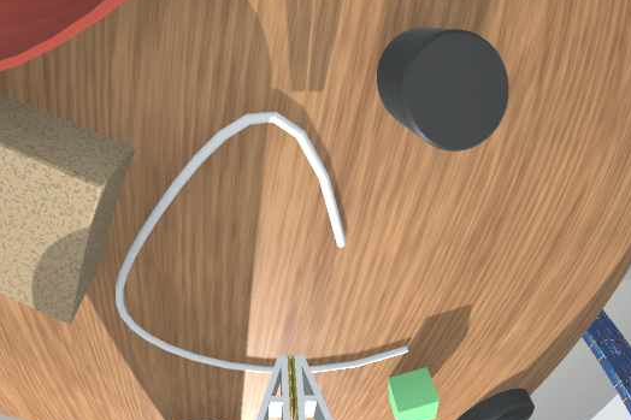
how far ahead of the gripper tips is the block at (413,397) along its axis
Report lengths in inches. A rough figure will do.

1

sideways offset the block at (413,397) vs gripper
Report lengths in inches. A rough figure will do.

right: 3

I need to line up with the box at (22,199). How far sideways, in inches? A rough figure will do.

left: 4

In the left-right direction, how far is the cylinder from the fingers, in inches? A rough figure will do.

right: 2

